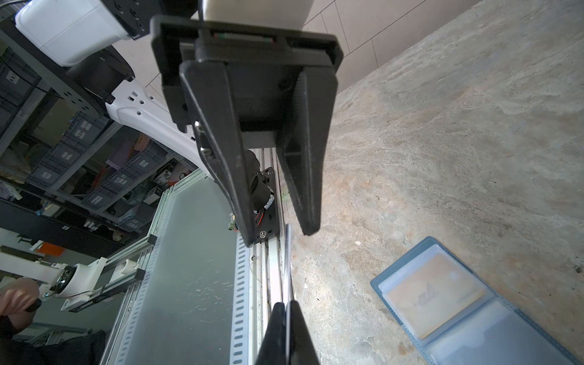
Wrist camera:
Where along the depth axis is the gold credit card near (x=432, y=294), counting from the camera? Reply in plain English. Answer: The estimated depth of the gold credit card near (x=432, y=294) from the camera is 0.245 m.
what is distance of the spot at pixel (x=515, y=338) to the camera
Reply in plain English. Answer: The z-distance from the camera to the spot at pixel (x=515, y=338) is 0.201 m.
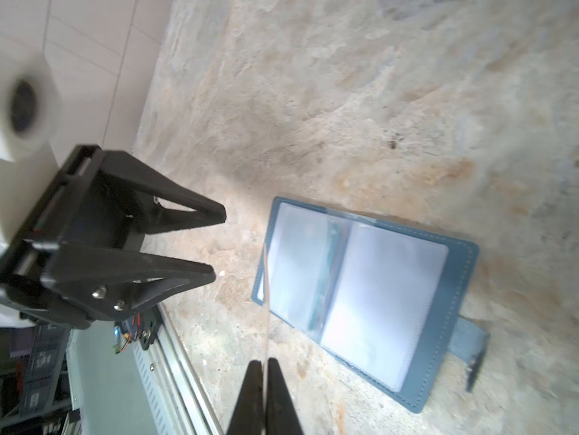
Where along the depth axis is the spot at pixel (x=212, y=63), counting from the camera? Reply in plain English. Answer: The estimated depth of the spot at pixel (x=212, y=63) from the camera is 0.359 m.
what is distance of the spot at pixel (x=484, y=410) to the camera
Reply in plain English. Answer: The z-distance from the camera to the spot at pixel (x=484, y=410) is 0.145 m.
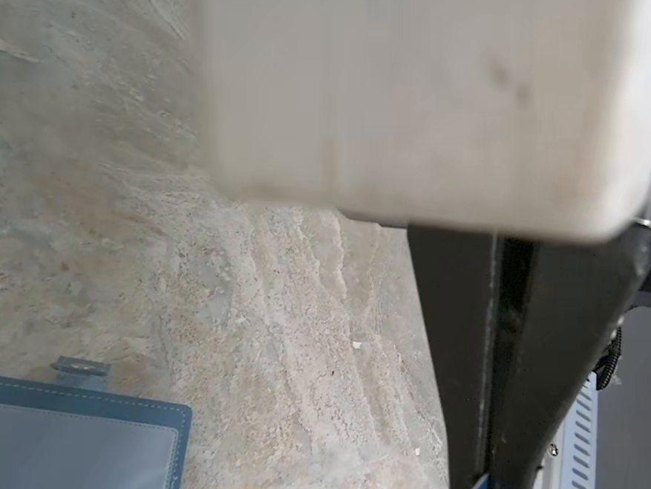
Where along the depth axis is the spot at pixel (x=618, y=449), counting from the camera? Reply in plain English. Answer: The estimated depth of the spot at pixel (x=618, y=449) from the camera is 0.395 m.
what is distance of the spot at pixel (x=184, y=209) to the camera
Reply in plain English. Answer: The z-distance from the camera to the spot at pixel (x=184, y=209) is 0.364 m.
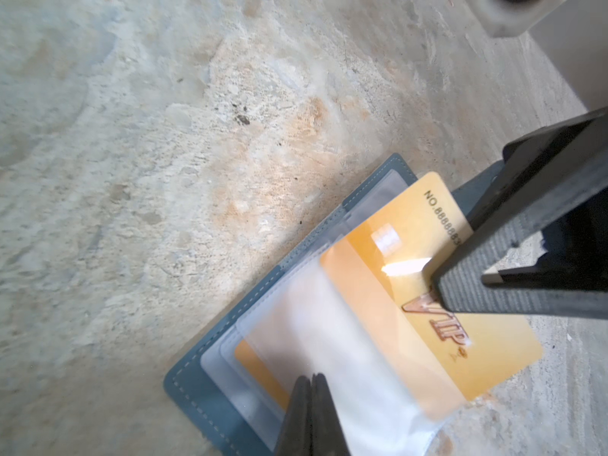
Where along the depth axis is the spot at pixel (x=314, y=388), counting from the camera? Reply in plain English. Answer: The estimated depth of the spot at pixel (x=314, y=388) from the camera is 0.081 m.
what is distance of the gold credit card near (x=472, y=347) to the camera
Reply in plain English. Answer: The z-distance from the camera to the gold credit card near (x=472, y=347) is 0.095 m.
